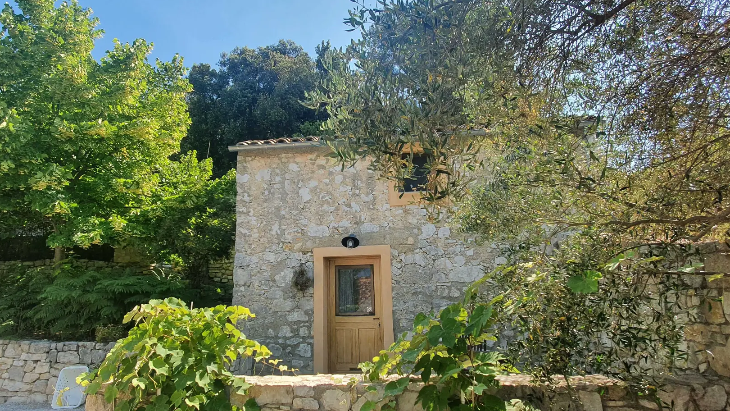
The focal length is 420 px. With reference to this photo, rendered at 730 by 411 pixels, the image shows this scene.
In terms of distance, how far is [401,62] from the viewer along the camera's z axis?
2542mm

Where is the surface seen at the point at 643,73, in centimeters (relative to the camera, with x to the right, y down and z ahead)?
(183, -87, 282)

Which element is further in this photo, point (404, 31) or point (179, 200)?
point (179, 200)

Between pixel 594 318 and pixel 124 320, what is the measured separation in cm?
306

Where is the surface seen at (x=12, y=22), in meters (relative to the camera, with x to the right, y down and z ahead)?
(-6.19, -3.22, 7.37)

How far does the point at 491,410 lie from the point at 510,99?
1858 mm

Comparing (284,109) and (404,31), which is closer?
(404,31)

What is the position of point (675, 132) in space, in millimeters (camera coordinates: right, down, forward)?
(1987, -467, 2744)

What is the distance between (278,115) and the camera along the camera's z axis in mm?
14124

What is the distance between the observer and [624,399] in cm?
266

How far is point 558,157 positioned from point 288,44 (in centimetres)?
1744

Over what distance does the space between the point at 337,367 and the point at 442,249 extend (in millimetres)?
2298

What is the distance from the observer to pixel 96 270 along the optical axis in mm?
8310

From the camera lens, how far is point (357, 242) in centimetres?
611

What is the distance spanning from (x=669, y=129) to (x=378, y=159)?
73.3 inches

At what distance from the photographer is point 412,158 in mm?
2559

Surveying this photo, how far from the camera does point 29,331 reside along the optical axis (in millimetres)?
6817

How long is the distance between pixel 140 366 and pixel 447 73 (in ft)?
8.59

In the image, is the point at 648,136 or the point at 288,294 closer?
the point at 648,136

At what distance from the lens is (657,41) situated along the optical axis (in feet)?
9.20

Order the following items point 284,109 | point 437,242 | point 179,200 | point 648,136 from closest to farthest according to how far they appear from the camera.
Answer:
point 648,136, point 437,242, point 179,200, point 284,109

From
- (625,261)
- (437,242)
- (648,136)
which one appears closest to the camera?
(625,261)

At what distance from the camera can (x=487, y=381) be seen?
2.44 m
